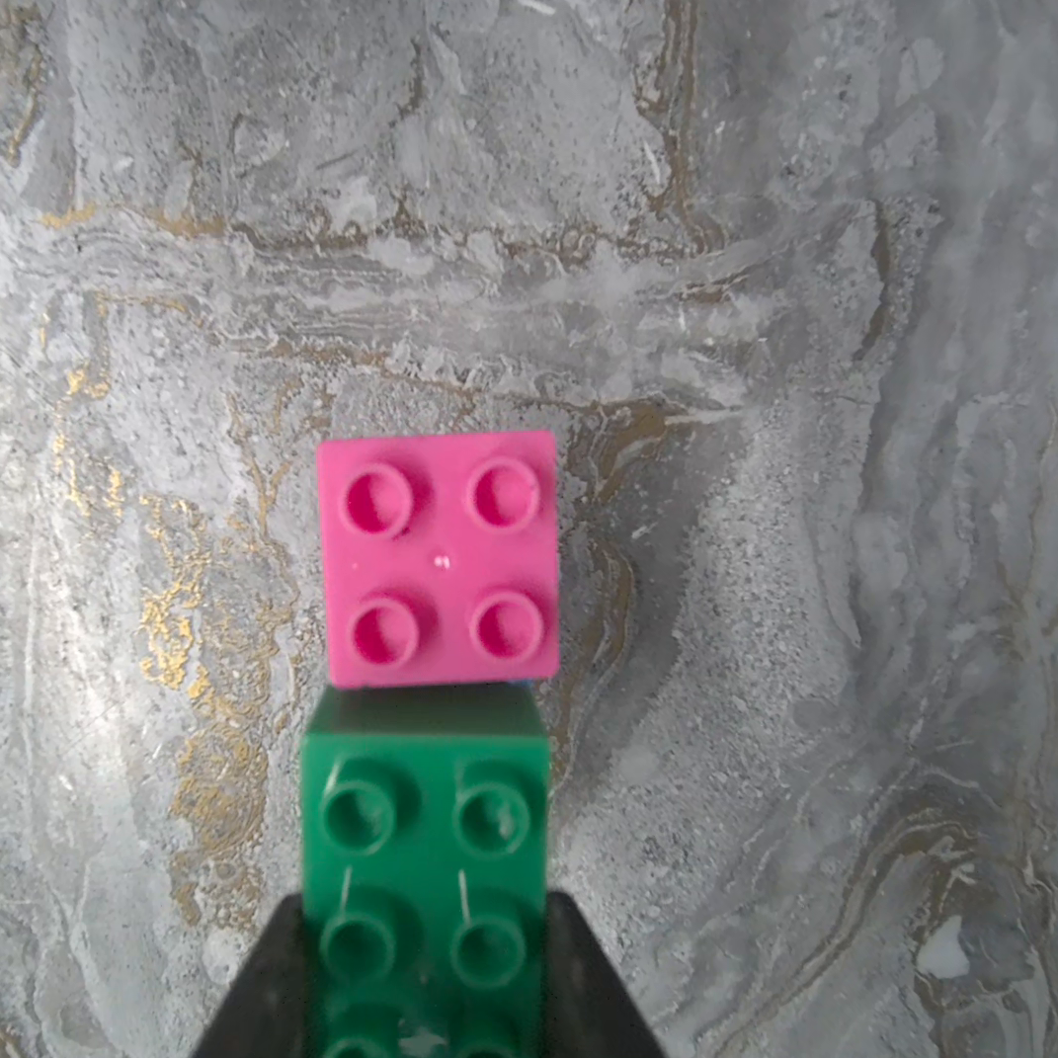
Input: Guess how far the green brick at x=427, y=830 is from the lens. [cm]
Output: 8.0 centimetres
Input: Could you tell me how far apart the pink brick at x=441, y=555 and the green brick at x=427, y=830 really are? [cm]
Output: 3.2 centimetres
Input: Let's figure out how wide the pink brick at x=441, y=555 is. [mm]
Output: 31 millimetres
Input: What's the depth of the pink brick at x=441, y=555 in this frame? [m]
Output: 0.087 metres
